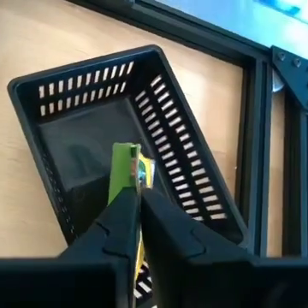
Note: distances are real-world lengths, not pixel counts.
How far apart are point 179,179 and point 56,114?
4.36 inches

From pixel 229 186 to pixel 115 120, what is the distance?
4.78 inches

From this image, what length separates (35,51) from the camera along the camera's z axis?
0.734ft

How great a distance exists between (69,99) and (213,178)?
4.72 inches

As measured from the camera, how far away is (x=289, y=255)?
0.860ft

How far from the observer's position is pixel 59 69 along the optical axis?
17.4cm

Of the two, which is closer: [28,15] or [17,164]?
[17,164]

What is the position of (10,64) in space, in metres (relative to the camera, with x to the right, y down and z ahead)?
(-0.117, -0.073, 0.213)

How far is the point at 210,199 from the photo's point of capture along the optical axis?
224 mm

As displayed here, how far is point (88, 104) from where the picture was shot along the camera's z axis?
8.88 inches

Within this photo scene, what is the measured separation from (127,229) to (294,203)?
24.6 centimetres

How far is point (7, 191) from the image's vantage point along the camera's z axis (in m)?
0.191

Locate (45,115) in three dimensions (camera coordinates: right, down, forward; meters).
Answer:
(-0.084, -0.030, 0.206)

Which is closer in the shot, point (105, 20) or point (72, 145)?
point (72, 145)

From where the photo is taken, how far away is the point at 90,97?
217 mm

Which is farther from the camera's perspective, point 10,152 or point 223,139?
point 223,139

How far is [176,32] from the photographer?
274 mm
